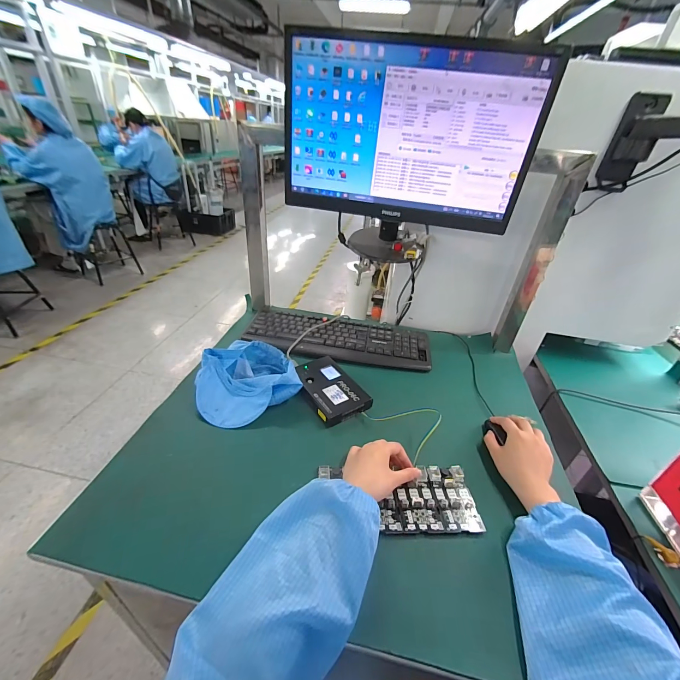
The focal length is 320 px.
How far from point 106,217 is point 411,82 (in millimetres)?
2456

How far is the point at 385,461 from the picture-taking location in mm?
453

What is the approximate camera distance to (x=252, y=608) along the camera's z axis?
313 millimetres

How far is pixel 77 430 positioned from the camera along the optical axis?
53.68 inches

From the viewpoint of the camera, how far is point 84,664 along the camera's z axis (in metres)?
0.82

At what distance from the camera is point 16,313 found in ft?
5.86

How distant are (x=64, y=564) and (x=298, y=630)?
1.017ft

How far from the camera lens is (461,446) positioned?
55.4 cm

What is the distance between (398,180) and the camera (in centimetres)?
59.1

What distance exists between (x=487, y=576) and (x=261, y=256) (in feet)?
2.36

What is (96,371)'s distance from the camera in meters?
1.64

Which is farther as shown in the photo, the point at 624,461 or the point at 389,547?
the point at 624,461

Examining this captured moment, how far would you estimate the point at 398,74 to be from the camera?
51.1 centimetres

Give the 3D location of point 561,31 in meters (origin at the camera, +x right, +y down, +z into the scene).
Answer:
(1.078, -1.504, 1.562)

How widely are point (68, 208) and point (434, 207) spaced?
2.42 meters

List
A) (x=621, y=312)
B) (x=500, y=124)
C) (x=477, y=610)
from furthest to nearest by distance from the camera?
(x=621, y=312) > (x=500, y=124) > (x=477, y=610)

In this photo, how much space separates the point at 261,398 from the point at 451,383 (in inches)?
15.50

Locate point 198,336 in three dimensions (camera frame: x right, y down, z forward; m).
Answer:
(-0.900, -0.023, 2.045)

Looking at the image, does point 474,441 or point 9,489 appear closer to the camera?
point 474,441

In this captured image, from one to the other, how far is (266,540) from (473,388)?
0.49 metres

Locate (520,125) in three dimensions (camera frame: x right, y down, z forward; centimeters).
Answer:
(29.0, -34.5, 51.6)

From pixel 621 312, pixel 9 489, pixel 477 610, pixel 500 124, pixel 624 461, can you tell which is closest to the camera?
pixel 477 610
